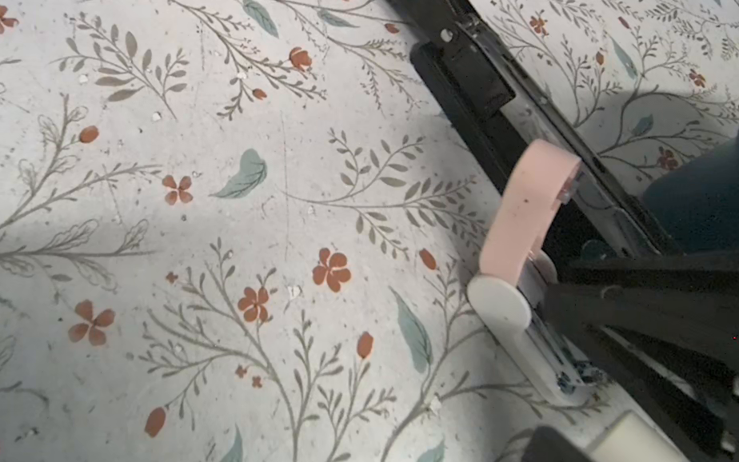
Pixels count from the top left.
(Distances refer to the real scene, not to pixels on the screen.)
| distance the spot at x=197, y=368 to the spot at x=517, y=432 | 5.3 in |
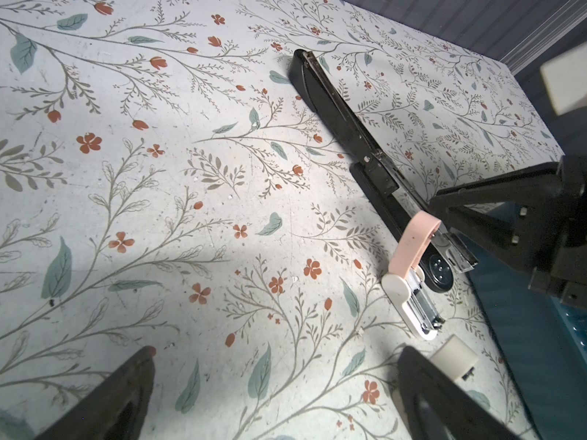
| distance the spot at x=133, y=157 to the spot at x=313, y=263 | 6.6 in |
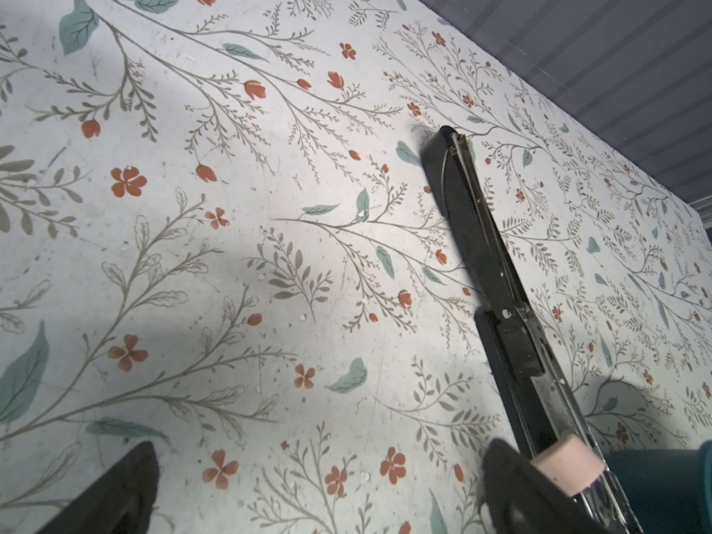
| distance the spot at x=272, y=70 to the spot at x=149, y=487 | 9.3 in |
